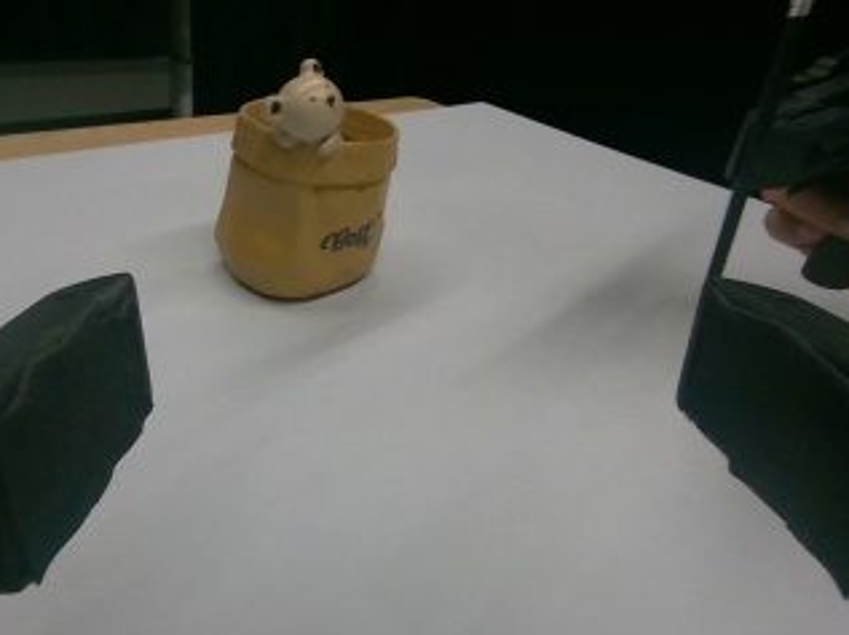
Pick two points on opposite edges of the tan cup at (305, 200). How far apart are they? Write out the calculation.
Physical size ≈ 7.4 cm
Edge pixels: (227, 186), (382, 215)
Apparent size = √((382 - 227)² + (215 - 186)²) = 158 px
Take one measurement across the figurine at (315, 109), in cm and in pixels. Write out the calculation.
Physical size ≈ 3.1 cm
Edge pixels: (281, 144), (336, 89)
Apparent size = √((336 - 281)² + (144 - 89)²) = 78 px
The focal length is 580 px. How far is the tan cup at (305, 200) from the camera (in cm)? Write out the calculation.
Distance from the camera = focal length · physical size / apparent size = 580 · 7.4 / 158 = 27.2 cm
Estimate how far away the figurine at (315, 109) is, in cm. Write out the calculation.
Distance from the camera = focal length · physical size / apparent size = 580 · 3.1 / 78 = 23.1 cm
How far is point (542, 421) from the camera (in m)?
0.239
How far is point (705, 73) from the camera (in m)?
0.860
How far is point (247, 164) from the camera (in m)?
0.255
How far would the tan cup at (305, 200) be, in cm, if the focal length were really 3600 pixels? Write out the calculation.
Distance from the camera = focal length · physical size / apparent size = 3600 · 7.4 / 158 = 168.6 cm
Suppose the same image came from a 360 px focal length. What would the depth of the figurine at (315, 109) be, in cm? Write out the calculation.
Distance from the camera = focal length · physical size / apparent size = 360 · 3.1 / 78 = 14.3 cm
